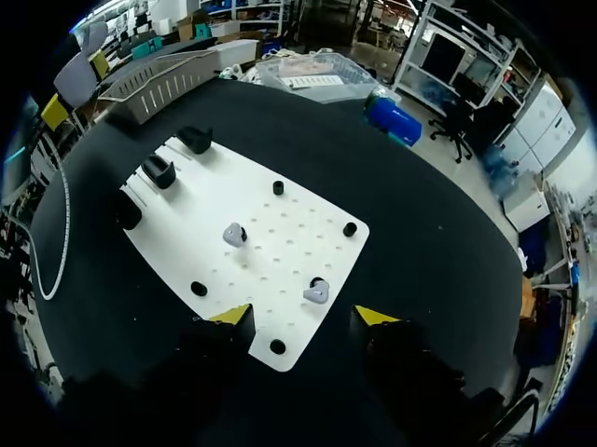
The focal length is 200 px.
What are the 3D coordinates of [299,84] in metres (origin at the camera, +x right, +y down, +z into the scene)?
(-0.009, -0.504, 0.522)

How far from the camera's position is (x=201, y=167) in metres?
0.20

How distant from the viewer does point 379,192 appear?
221mm

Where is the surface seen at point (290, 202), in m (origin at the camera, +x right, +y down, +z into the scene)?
(-0.012, -0.031, 0.193)

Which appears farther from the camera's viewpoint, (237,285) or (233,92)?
(233,92)

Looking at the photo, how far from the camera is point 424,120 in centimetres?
180.4

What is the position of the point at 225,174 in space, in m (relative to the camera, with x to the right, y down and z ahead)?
(-0.085, -0.066, 0.199)

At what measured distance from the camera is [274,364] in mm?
134

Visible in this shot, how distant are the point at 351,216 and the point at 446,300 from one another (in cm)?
15.3

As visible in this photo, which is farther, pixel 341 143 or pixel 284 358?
pixel 341 143

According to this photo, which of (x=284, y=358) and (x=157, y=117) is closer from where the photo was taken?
(x=284, y=358)

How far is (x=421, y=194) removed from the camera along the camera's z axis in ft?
0.76

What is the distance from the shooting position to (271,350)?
13.0 centimetres

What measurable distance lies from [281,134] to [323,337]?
0.25m

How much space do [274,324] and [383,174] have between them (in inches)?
8.61

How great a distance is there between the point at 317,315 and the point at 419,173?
0.25m

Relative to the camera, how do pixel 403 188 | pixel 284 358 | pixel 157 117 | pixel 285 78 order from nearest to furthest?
pixel 284 358 → pixel 403 188 → pixel 157 117 → pixel 285 78

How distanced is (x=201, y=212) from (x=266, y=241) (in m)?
0.07

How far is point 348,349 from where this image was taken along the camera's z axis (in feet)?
0.49

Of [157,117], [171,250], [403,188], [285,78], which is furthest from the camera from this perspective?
[285,78]

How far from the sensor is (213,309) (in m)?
0.14

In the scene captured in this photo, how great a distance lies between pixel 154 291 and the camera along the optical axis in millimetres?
148

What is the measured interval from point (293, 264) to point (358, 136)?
21.8cm
